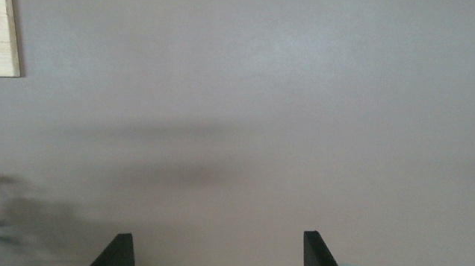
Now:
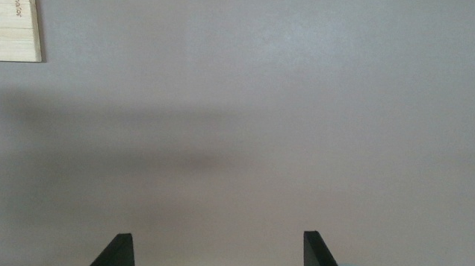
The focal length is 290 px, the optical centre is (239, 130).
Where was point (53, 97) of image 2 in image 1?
[32, 113]
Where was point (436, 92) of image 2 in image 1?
[432, 101]
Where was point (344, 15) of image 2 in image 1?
[335, 23]
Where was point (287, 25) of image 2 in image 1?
[276, 35]
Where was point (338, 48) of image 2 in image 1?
[330, 58]
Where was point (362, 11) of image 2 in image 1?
[353, 19]
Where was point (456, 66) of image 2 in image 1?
[451, 74]
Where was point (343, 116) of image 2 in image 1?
[337, 128]
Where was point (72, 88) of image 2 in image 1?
[52, 103]
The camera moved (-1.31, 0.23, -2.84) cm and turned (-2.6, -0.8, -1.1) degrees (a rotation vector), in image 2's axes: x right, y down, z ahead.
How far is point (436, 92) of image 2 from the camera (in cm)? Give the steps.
In image 1: (432, 101)
Lens distortion: small
Without the rotation = (432, 101) rotated by (2.6, 0.8, 1.1) degrees = (440, 91)
Shift in x = 440 - 436 = 4 px, too small to triangulate
Depth ≈ 58.1 cm
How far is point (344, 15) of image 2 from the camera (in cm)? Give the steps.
In image 1: (335, 23)
Lens distortion: small
Without the rotation = (335, 23) rotated by (2.6, 0.8, 1.1) degrees = (344, 9)
Shift in y = 9 - 15 = -6 px, too small to triangulate
Depth ≈ 55.7 cm
